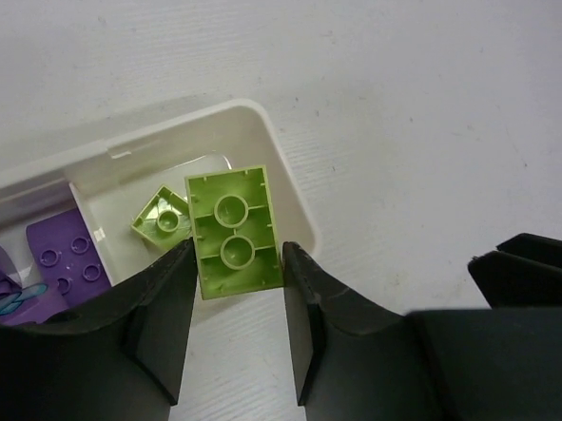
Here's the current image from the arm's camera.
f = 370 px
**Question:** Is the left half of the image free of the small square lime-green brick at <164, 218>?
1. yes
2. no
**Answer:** 2.

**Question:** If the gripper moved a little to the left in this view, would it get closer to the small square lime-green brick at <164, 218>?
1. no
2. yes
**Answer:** 2.

